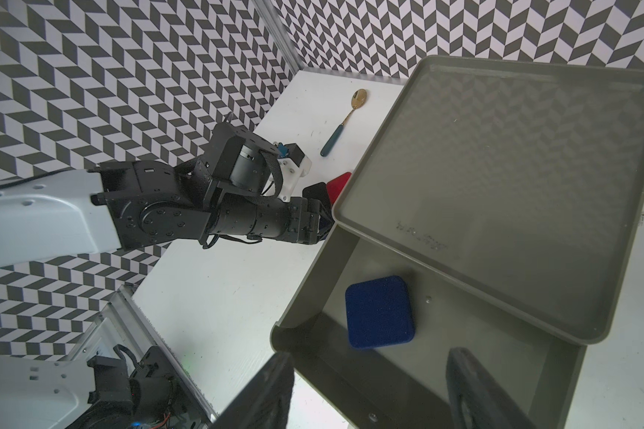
Compared with the fingertips, the grey drawer at (460, 316) sits off to the side by 9 cm right.
The gripper's remaining advance to be level with the grey drawer at (460, 316) is 10 cm.
